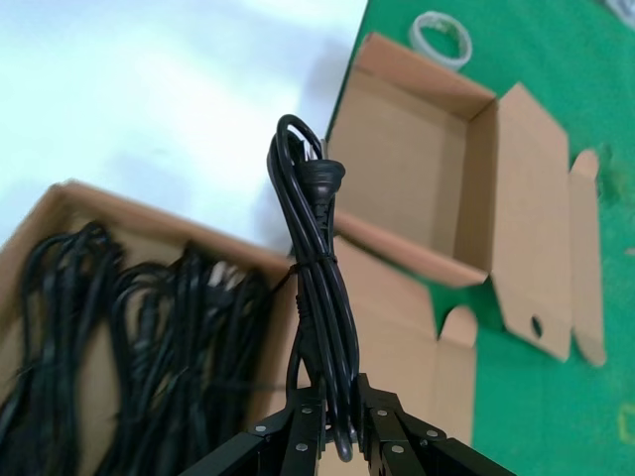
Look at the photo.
**Can you tell how far pixel 442,425 is from the camera?
(A) 36.5 centimetres (B) 100.0 centimetres (C) 22.1 centimetres (D) 60.4 centimetres**
(A)

**For pixel 604,455 and pixel 532,138, whose distance to the camera is larger?
(A) pixel 532,138 (B) pixel 604,455**
(A)

**depth from camera for pixel 616,65
(A) 31.4 centimetres (B) 68.8 centimetres (C) 14.3 centimetres (D) 150.8 centimetres**
(B)

**From the camera, how far is pixel 459,331?
(A) 16.2 centimetres (B) 63.8 centimetres (C) 25.6 centimetres (D) 40.4 centimetres**
(D)

